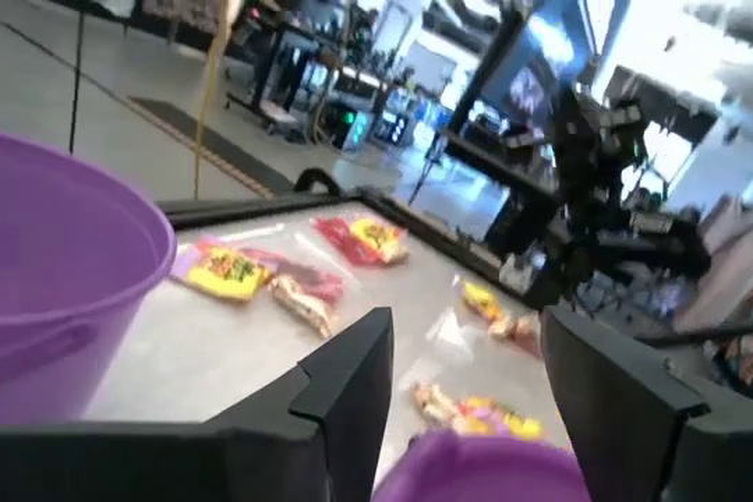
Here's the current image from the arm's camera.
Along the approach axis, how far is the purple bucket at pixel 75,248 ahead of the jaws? About 120 millimetres along the axis.
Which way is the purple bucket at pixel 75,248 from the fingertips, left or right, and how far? Should be 190 millimetres left.
